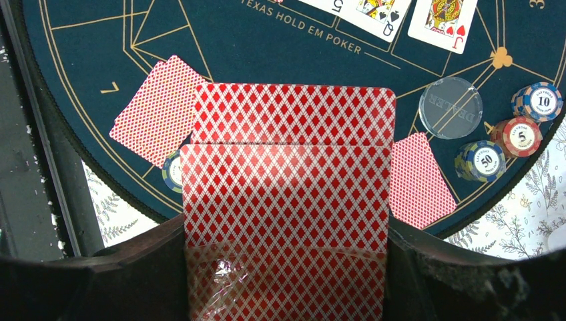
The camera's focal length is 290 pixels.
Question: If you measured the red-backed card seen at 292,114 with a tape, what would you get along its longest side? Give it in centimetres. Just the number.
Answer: 6.1

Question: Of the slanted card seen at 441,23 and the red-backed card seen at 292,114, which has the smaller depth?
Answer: red-backed card

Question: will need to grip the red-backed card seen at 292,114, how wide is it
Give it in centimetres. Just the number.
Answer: 1.8

